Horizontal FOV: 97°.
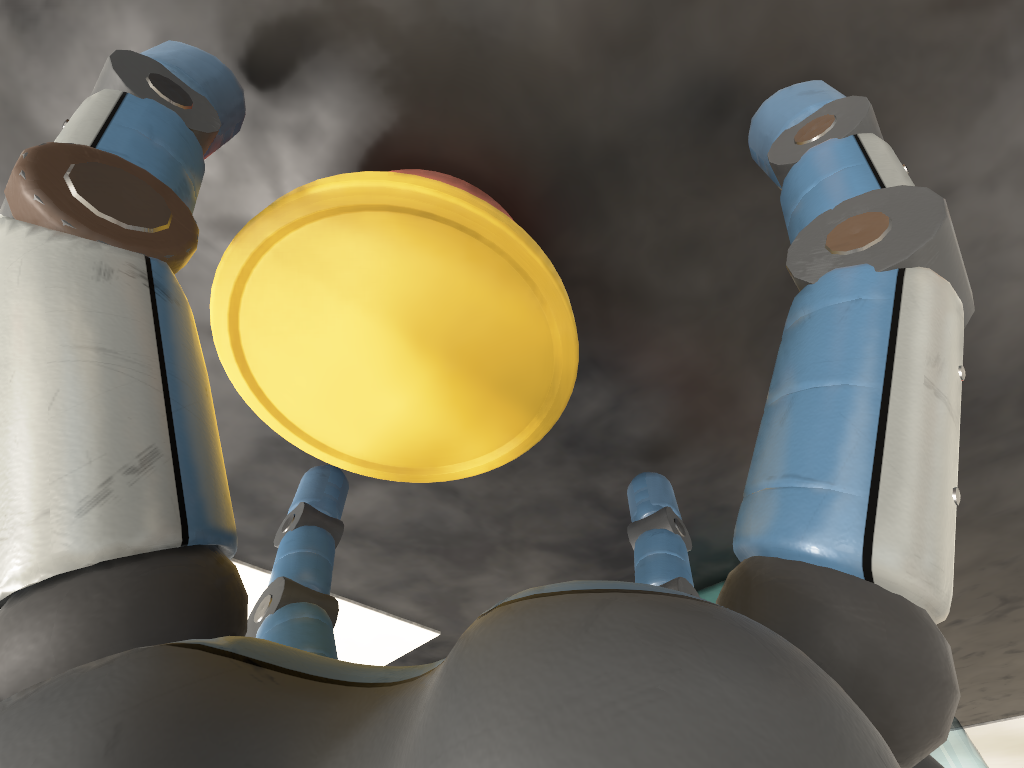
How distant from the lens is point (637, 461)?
24.1 centimetres

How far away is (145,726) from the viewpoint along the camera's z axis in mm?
36

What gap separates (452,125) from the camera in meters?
0.14

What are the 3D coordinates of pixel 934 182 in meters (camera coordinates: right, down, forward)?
(0.144, -0.069, 0.155)

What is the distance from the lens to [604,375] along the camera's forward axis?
0.20 metres

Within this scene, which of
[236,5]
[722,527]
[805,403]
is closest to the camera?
[805,403]

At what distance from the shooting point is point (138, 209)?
2.74 inches

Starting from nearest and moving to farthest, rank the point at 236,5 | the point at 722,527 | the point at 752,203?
the point at 236,5 → the point at 752,203 → the point at 722,527

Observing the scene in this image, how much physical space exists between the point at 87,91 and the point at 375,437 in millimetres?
135

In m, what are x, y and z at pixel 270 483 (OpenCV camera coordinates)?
(-0.133, 0.055, 0.249)

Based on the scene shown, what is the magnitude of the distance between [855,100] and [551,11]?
0.08 m

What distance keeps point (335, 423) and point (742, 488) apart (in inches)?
8.74

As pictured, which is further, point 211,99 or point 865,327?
point 211,99

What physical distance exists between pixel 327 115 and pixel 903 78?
0.17 meters

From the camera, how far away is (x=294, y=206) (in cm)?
10.4

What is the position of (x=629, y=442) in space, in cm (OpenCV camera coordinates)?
(6.0, 3.0, 23.2)

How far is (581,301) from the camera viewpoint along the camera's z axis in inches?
7.15

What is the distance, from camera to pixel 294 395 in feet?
0.46

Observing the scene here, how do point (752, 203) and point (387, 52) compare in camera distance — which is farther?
point (752, 203)

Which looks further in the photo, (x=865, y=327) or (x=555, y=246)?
(x=555, y=246)

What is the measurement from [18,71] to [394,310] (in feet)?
0.44

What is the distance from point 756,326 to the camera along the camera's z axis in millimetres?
190

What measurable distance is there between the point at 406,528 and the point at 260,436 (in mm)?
101
